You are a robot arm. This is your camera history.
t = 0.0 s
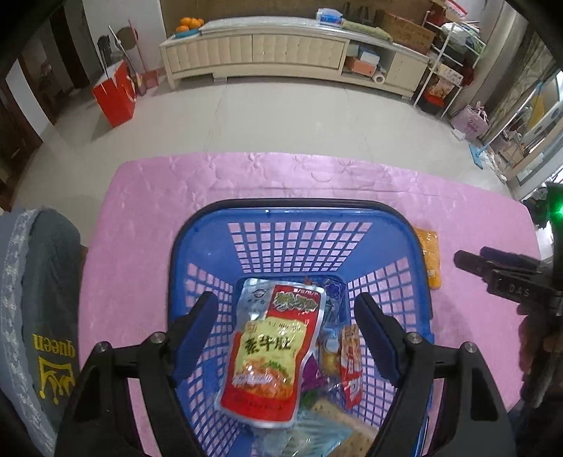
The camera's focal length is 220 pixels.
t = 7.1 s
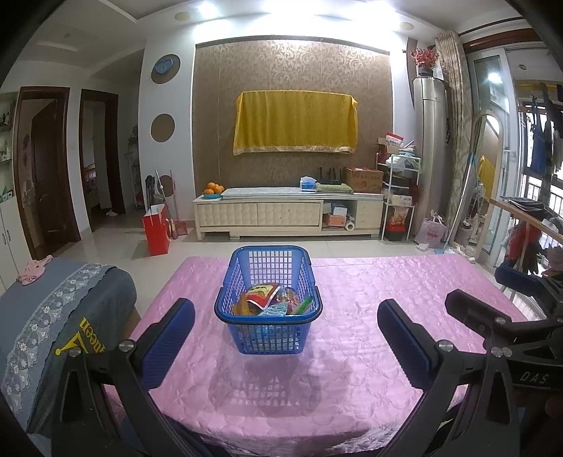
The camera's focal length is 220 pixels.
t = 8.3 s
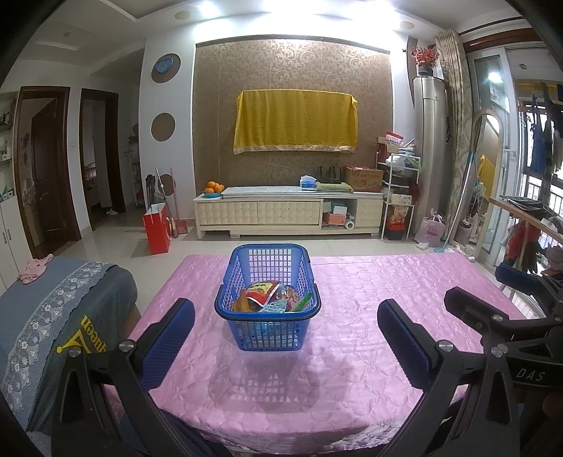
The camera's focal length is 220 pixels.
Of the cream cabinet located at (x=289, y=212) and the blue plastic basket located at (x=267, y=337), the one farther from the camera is the cream cabinet.
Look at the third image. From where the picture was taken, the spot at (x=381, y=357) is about 12.7 inches away.
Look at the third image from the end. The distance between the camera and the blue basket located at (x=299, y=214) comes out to 5.4 inches.
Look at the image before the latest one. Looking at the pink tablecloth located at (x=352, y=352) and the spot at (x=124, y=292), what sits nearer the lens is the pink tablecloth located at (x=352, y=352).
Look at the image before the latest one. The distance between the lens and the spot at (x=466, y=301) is 3.5 inches.
